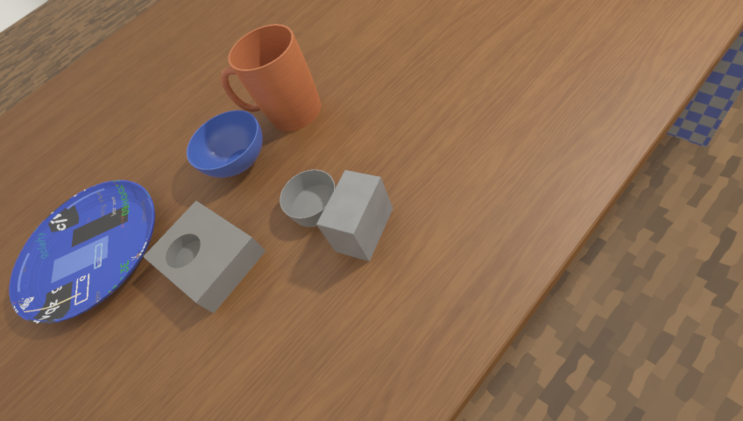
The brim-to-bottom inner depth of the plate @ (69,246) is 2 cm.
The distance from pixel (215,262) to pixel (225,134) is 22 cm.
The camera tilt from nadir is 36°.
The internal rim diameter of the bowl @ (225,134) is 10 cm.
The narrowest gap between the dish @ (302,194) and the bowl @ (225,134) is 7 cm.
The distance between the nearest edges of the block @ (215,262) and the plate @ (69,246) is 2 cm.
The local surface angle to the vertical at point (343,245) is 0°.
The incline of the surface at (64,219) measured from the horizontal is 33°.
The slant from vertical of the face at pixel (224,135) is 36°.
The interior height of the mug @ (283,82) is 11 cm.
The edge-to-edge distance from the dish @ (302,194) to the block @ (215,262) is 5 cm.
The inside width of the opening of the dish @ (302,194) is 7 cm.
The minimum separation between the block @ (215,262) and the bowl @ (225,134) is 4 cm.
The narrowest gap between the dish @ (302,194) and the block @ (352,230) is 2 cm.
